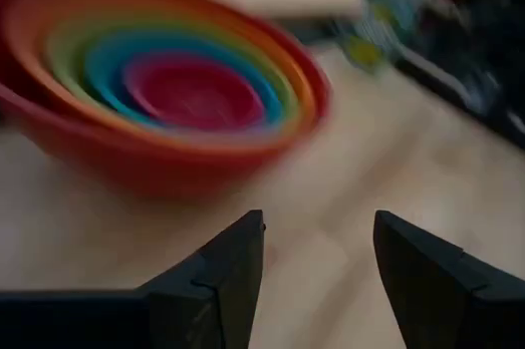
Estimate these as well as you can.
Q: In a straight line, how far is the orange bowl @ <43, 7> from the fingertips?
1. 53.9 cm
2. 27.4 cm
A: 2
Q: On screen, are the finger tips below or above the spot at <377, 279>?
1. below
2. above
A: 2
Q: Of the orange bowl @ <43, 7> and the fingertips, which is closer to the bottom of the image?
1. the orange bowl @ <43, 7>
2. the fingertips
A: 2
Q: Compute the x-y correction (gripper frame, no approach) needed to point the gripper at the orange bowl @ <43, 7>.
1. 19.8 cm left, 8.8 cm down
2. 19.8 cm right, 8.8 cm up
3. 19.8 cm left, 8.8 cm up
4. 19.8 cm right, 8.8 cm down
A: 3
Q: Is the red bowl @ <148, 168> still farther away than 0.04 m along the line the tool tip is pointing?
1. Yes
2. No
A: 1
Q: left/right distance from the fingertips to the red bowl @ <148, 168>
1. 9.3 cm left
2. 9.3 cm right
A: 1
